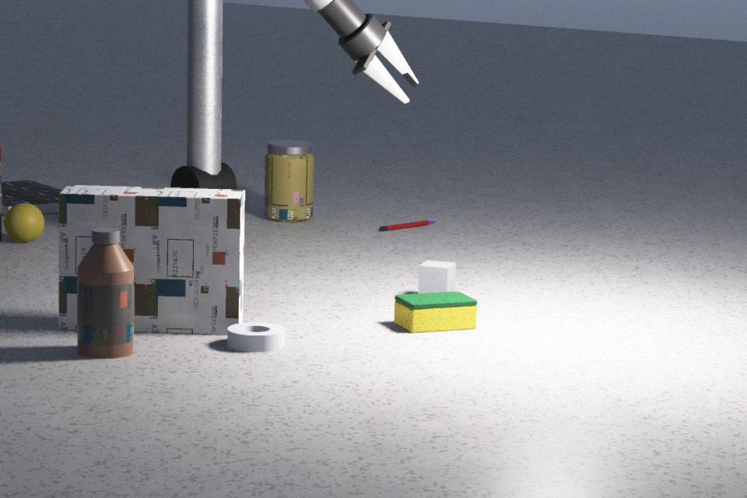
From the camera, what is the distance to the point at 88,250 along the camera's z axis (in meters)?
2.197

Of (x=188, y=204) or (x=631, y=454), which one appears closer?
(x=631, y=454)

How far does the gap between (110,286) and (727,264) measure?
102.2 centimetres

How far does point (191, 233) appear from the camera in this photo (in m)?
2.193

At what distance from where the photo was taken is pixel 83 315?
209.0 centimetres

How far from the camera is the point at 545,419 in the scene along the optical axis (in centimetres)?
190.6

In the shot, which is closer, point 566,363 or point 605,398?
point 605,398

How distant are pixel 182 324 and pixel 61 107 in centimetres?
219.0

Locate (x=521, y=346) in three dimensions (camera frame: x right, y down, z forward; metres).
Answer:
(0.170, 0.112, 2.202)

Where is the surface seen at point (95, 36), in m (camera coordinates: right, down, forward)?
(-0.905, -0.693, 6.236)

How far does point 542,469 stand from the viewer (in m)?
1.740

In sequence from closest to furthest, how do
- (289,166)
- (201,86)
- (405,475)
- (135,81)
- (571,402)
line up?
(405,475) → (571,402) → (201,86) → (289,166) → (135,81)

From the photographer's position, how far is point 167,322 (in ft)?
7.261

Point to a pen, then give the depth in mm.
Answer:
(405, 226), 2929 mm

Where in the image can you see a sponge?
(435, 312)

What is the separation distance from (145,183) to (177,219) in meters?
1.116

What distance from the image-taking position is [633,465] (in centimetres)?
176.0

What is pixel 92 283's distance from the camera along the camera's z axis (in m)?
2.077

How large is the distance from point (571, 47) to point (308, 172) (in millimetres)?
3508
